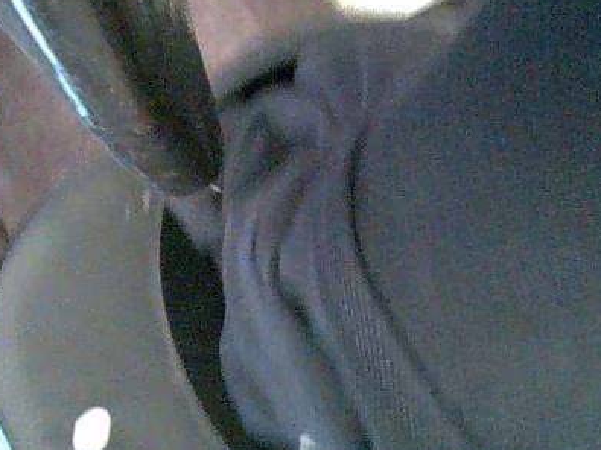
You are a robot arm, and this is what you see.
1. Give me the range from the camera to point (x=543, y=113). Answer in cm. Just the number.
6.7
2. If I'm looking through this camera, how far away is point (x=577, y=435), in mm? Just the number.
77
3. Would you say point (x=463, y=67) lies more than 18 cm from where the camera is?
no
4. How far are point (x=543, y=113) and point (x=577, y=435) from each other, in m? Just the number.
0.041
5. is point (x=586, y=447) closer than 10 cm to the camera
yes
